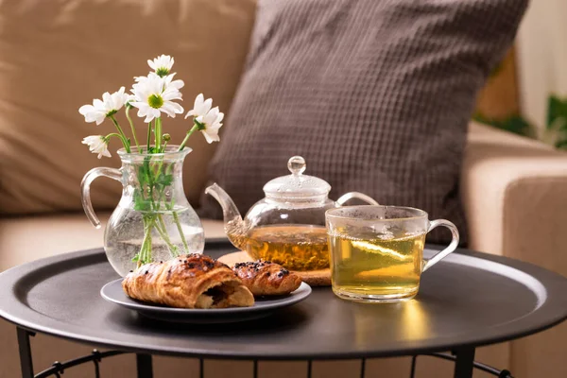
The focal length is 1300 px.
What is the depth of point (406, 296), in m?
1.374
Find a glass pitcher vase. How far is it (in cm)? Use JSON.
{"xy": [147, 211], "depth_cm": 142.3}
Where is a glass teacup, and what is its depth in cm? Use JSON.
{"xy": [380, 251], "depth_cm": 133.5}
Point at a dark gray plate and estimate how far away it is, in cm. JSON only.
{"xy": [204, 315], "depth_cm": 126.0}
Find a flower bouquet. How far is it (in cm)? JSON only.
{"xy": [148, 170], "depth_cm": 141.7}
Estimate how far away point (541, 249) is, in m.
1.864
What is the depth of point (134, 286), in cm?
129.9
